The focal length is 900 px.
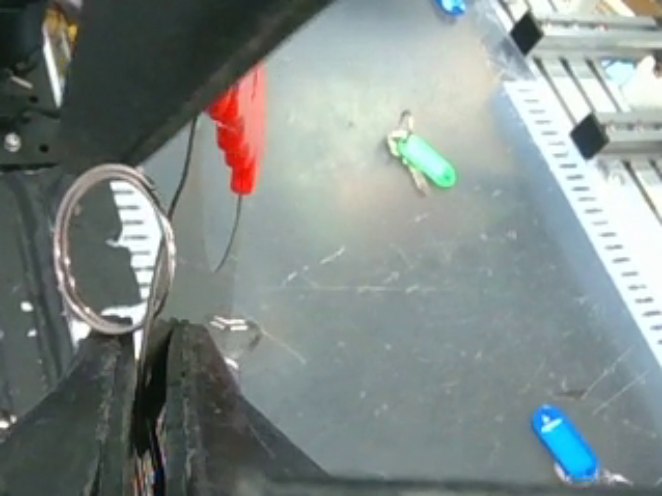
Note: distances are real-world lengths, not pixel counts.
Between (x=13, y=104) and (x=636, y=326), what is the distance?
0.46 metres

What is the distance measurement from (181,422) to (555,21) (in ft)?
2.56

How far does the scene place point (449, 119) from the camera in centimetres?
72.0

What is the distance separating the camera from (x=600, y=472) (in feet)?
1.92

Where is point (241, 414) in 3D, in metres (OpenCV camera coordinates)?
(-0.010, 0.019, 0.101)

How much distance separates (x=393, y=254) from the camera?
2.026 feet

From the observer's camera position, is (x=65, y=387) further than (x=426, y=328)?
No

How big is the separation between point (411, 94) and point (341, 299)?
0.703ft

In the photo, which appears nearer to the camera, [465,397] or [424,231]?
[465,397]

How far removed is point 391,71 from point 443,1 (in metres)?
0.12

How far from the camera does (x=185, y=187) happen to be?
0.57 meters

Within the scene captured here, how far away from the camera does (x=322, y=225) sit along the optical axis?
0.60 metres

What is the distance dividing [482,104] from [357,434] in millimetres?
330

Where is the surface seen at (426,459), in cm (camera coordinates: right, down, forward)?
(5.2, 12.2, 54.0)

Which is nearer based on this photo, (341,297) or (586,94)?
(341,297)

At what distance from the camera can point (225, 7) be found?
125 millimetres

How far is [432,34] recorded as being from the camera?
77.4 centimetres

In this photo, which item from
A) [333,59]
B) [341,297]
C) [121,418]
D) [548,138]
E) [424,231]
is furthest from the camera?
[548,138]

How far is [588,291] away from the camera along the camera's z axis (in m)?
0.68

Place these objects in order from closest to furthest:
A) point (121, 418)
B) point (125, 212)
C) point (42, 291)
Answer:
point (121, 418), point (42, 291), point (125, 212)

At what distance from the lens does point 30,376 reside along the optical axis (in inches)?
17.99

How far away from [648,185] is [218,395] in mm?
727

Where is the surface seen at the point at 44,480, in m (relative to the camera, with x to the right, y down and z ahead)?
(-0.026, 0.021, 0.078)
